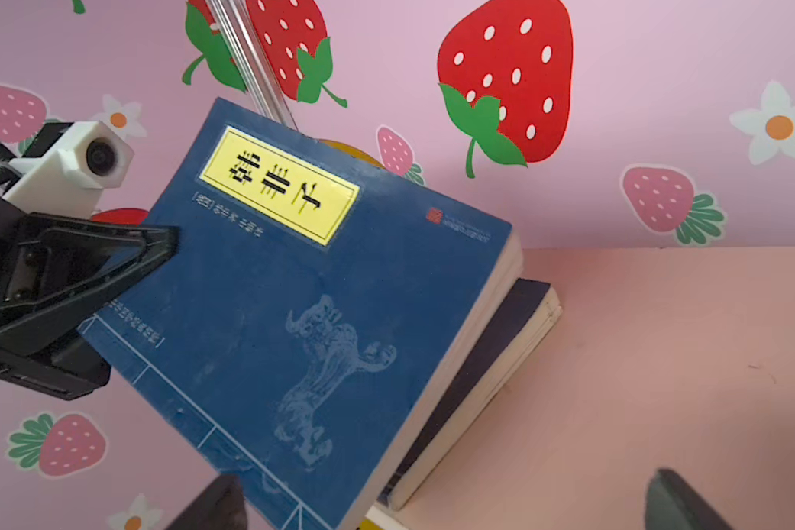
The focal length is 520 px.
For the navy book @ (293, 341) and the yellow label, whose distance to the camera is larger?
the yellow label

What is the true 3D distance from the navy book @ (293, 341) to the yellow label @ (263, 176)?
0.087 m

Find the true width of the yellow label.
0.029 m

